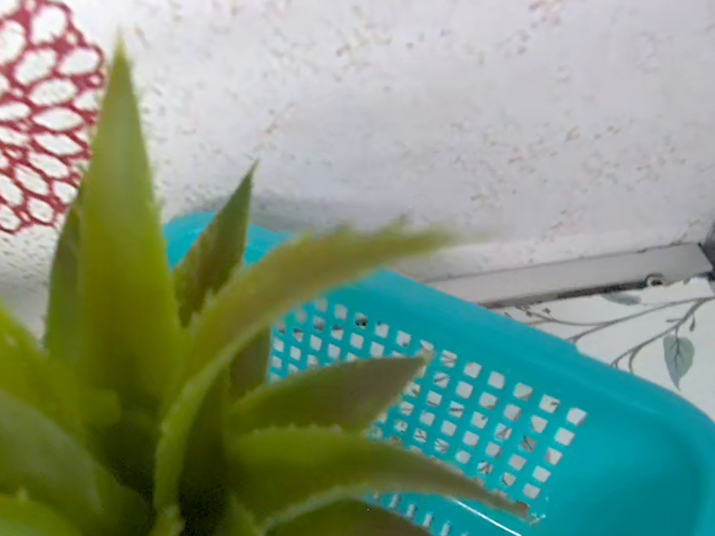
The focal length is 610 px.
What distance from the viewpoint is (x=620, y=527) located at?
291 millimetres

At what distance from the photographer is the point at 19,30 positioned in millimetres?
265

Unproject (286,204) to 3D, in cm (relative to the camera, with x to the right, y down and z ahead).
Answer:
(-4.6, -3.7, 39.1)

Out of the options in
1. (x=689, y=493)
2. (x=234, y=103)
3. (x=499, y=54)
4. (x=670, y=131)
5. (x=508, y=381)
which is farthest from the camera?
(x=670, y=131)

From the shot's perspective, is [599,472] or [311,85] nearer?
[599,472]

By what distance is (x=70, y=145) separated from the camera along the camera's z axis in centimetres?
31.7

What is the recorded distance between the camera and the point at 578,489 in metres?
0.312

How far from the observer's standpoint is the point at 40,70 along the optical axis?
0.925ft

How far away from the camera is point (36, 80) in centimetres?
28.5

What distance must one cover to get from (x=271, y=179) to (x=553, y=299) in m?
0.209

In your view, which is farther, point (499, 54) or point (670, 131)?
point (670, 131)

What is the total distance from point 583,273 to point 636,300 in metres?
0.039

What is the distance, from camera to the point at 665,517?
27.2cm

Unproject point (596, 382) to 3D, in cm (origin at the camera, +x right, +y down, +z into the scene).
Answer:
(8.9, 4.4, 28.6)

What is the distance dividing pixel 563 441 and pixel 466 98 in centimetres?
17.0

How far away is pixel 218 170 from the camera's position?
14.11 inches

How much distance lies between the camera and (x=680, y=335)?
0.427m

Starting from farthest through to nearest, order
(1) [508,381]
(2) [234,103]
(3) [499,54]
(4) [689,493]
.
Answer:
(3) [499,54], (2) [234,103], (1) [508,381], (4) [689,493]

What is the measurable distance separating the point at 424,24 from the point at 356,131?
0.061 m

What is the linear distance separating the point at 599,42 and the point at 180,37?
0.208 m

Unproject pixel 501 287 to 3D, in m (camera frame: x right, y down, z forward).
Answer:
(0.088, 0.014, 0.463)

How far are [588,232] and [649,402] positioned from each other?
20.8 centimetres
